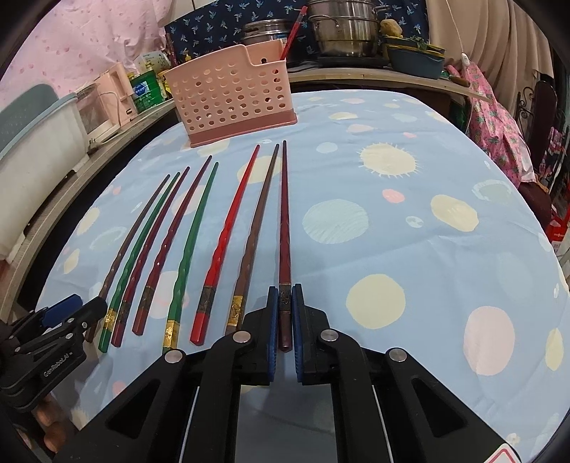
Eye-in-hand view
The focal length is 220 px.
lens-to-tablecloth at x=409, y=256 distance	13.0 cm
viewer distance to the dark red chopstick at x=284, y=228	16.7 cm
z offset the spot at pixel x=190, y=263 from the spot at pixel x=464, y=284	5.4 cm
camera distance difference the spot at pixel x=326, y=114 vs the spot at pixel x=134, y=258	14.0 cm
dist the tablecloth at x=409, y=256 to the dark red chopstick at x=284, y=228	9.3 cm
